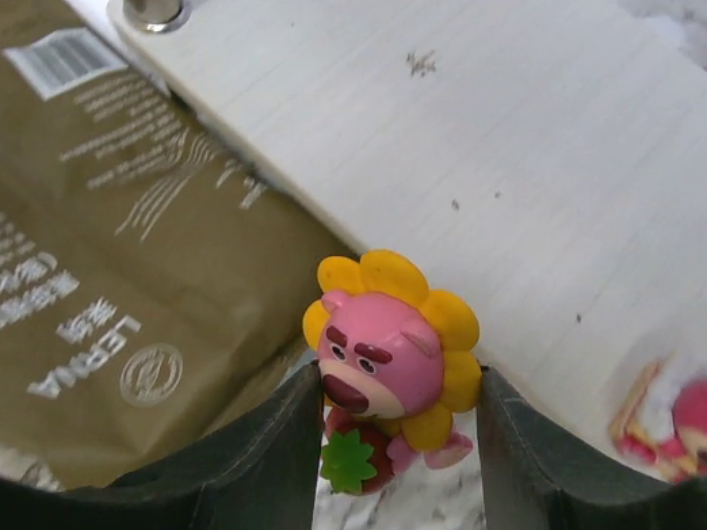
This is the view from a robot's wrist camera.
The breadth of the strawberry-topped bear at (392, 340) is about 4 centimetres.
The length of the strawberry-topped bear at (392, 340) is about 6 centimetres.
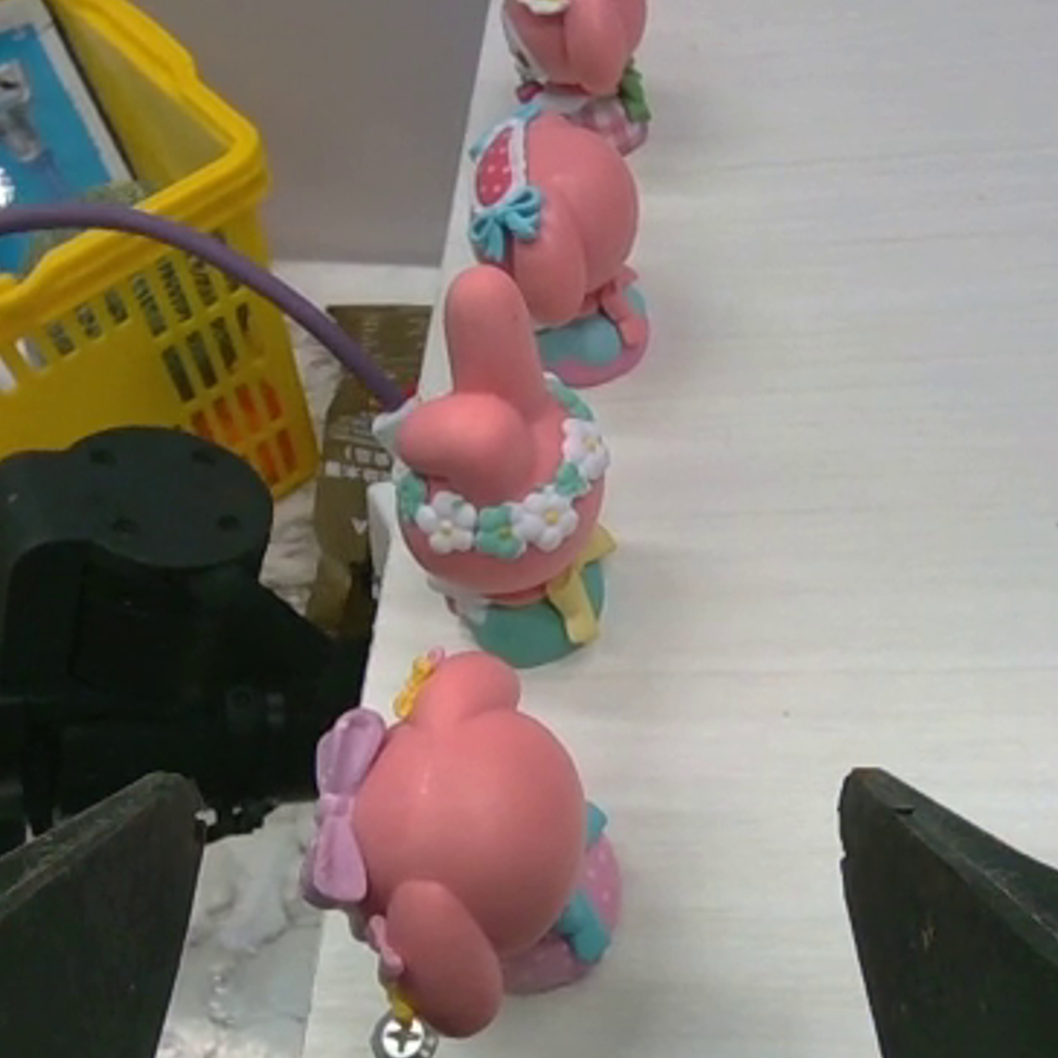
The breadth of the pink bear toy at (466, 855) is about 4 centimetres.
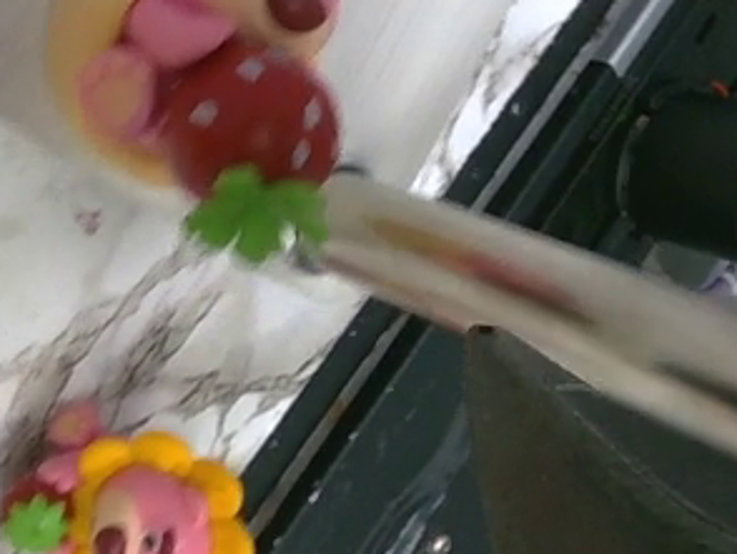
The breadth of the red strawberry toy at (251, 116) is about 3 centimetres.
